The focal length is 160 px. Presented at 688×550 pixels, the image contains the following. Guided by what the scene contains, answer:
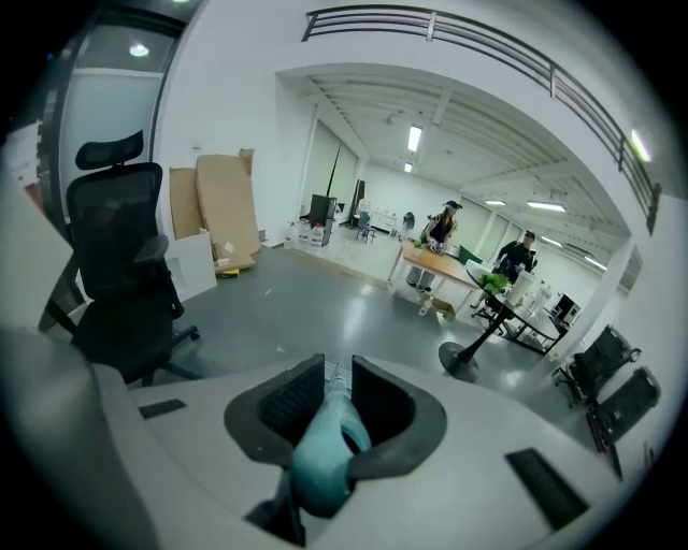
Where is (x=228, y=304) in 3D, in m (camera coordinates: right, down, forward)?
(-0.883, 0.224, 1.076)

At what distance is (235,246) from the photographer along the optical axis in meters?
1.544

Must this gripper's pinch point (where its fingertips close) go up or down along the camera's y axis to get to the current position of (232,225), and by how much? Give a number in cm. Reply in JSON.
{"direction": "up", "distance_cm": 58.0}

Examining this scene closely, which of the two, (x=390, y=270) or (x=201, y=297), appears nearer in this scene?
(x=201, y=297)

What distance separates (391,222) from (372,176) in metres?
1.663

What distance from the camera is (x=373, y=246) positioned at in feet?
12.746

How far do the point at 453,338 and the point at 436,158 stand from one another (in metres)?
3.961

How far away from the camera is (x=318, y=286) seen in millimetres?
1621

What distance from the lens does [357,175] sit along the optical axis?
462.6 centimetres

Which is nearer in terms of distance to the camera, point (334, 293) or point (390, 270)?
point (334, 293)

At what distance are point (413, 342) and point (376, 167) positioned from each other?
531.5cm

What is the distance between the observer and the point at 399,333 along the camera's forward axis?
1296mm

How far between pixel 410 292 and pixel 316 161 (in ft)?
9.747

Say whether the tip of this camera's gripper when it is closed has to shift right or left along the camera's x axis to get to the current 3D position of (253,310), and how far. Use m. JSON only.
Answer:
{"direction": "left", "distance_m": 0.674}

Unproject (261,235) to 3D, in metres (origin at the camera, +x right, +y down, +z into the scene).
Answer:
(-1.181, -0.565, 2.144)

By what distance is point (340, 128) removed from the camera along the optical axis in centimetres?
273.3

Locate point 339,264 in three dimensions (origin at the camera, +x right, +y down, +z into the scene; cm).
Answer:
(-8.0, -16.2, 251.1)

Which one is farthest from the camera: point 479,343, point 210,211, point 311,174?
point 311,174

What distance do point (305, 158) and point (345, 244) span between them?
6.167ft

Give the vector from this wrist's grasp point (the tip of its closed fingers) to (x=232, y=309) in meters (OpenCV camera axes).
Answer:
(-0.814, 0.203, 0.939)

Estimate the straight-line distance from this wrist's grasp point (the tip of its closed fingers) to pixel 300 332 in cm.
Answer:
106.4

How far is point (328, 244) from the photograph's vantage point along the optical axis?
331.1 centimetres

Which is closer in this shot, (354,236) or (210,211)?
(210,211)

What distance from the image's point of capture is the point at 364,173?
4832 millimetres

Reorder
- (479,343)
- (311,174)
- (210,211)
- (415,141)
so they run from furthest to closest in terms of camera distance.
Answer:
(311,174), (415,141), (210,211), (479,343)

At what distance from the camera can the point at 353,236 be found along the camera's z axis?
4.193m

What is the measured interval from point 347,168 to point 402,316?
171.16 inches
